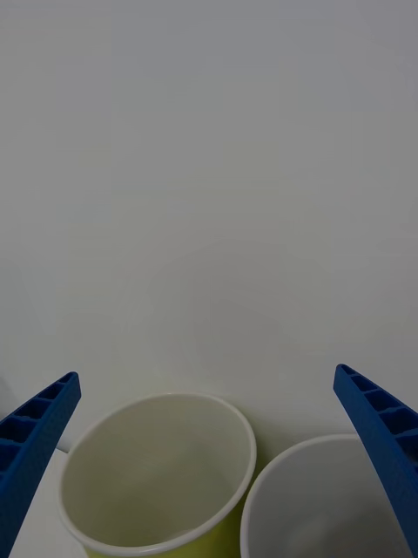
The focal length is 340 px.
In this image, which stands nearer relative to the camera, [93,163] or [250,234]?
[250,234]

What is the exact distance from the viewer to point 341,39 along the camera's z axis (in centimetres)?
26.0

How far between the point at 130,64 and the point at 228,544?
48.3cm

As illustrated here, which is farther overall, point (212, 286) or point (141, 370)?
point (141, 370)

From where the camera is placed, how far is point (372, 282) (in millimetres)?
294

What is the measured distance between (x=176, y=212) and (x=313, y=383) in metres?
0.237

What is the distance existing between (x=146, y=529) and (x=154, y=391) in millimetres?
168

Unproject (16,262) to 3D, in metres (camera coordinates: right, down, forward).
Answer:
(-0.323, -0.032, 0.580)

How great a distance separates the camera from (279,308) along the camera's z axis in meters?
0.352

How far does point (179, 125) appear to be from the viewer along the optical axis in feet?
1.157

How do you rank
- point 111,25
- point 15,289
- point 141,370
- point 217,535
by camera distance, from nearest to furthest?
point 217,535 < point 111,25 < point 141,370 < point 15,289

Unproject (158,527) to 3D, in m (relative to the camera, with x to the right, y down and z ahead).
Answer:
(-0.059, 0.312, 0.430)

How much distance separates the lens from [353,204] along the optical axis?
11.23 inches

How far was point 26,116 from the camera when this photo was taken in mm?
461

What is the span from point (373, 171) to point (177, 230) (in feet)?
0.683

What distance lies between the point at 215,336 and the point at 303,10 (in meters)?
0.322

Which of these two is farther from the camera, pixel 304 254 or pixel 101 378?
pixel 101 378

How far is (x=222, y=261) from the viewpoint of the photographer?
0.374 m

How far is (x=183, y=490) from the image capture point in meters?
0.448

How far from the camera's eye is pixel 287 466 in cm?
33.3

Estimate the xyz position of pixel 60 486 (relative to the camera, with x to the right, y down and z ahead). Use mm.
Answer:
(-152, 214, 354)

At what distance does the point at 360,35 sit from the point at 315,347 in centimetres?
26.6

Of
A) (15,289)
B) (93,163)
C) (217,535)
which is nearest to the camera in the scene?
(217,535)
